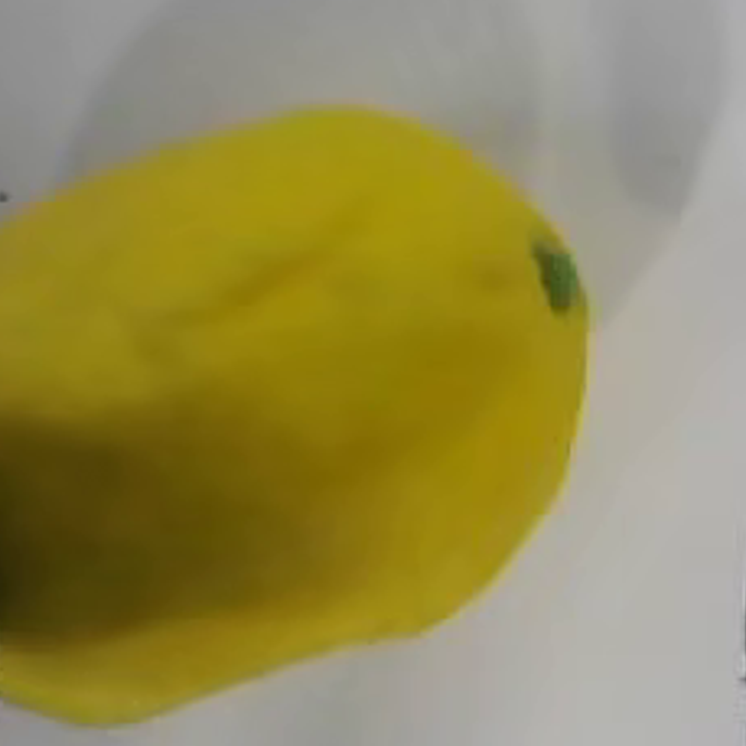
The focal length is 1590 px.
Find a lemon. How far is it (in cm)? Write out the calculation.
Pixel: (255, 376)
Endpoints: (157, 155), (313, 653)
Size in pixels = √((313 − 157)² + (653 − 155)²) = 522 px
Real size ≈ 4.2 cm
Depth = focal length × real size / size in pixels = 1590 × 4.2 / 522 = 12.8 cm
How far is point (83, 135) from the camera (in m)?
0.168
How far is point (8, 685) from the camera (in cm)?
12.7
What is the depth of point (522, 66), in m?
0.158
